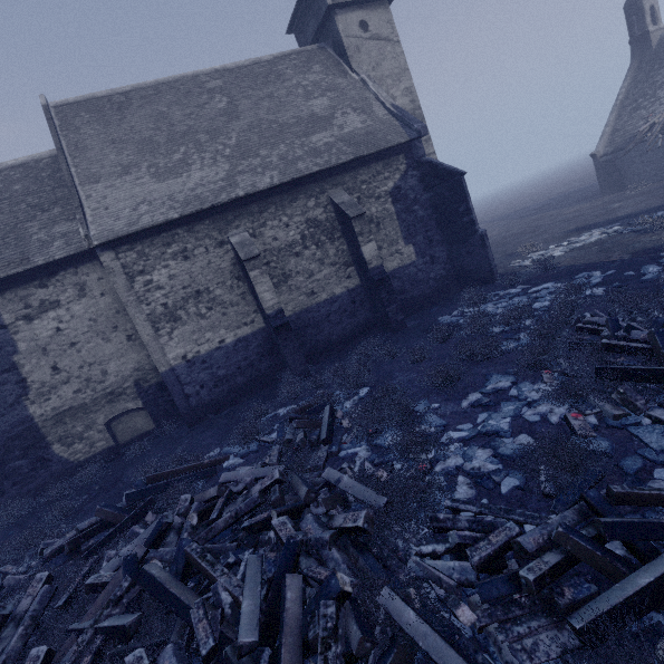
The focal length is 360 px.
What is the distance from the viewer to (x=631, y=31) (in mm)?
25830

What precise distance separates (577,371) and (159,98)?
17.5 metres

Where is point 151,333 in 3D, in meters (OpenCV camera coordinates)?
(-6.25, 0.02, 12.32)

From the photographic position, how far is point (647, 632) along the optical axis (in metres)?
2.95

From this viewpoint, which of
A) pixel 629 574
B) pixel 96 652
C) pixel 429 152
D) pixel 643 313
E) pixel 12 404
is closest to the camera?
pixel 629 574

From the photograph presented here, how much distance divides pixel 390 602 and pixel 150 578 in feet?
11.6

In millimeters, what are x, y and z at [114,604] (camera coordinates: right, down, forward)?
(-3024, 3774, 5031)

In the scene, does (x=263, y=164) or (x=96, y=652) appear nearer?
(x=96, y=652)

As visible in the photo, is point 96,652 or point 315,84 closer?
point 96,652

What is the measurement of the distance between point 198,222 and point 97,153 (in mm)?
4851

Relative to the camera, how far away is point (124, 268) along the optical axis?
468 inches

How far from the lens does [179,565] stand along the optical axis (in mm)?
5391

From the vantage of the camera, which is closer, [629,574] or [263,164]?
[629,574]

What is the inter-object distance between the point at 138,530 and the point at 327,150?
1358 cm

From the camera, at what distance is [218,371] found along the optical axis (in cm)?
1316

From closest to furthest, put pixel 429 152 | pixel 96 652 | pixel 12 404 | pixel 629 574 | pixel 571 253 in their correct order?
pixel 629 574, pixel 96 652, pixel 12 404, pixel 571 253, pixel 429 152

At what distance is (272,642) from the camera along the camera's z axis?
159 inches

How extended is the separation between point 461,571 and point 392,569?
2.62 ft

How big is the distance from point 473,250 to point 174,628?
1540 cm

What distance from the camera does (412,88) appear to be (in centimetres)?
1749

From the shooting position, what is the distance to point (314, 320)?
1425 centimetres

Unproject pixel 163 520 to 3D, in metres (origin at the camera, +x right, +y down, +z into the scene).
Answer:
(-2.89, 3.22, 6.18)

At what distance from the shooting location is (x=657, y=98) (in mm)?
23503
